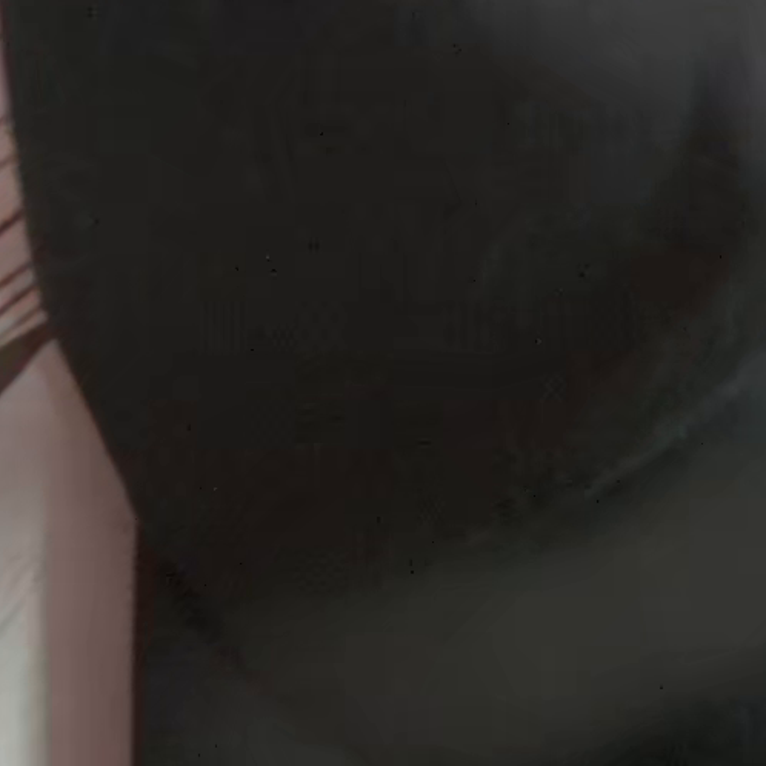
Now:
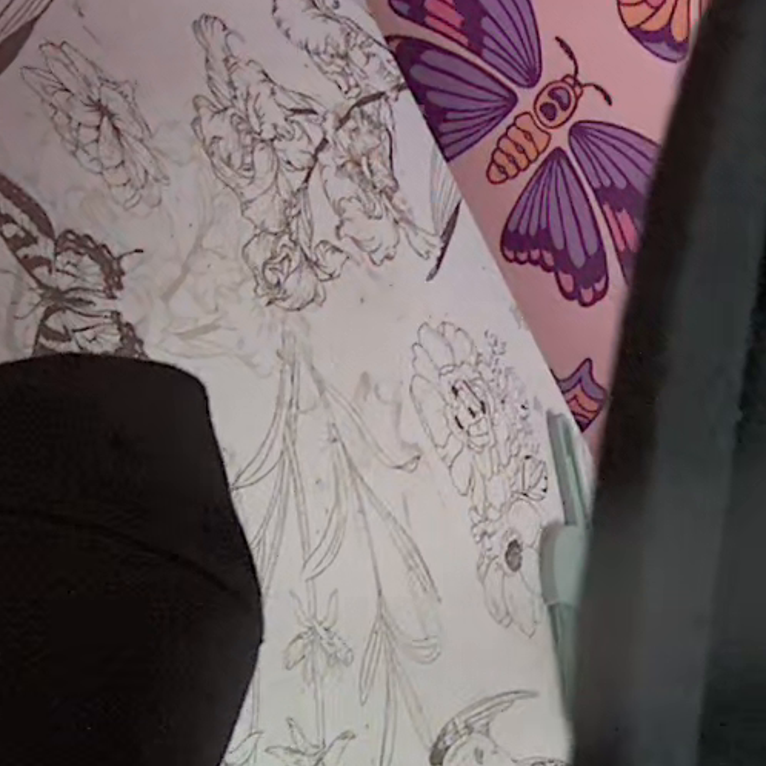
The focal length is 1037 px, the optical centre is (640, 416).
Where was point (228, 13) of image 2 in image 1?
out of view
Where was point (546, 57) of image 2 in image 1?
out of view
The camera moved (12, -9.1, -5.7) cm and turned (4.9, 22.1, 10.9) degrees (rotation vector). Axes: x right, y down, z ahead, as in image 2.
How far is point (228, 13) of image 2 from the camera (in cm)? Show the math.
In image 1: out of view, so can't triangulate
Depth by eye ≈ 50.8 cm
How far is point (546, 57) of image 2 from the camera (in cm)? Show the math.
In image 1: out of view, so can't triangulate
Depth by eye ≈ 70.0 cm
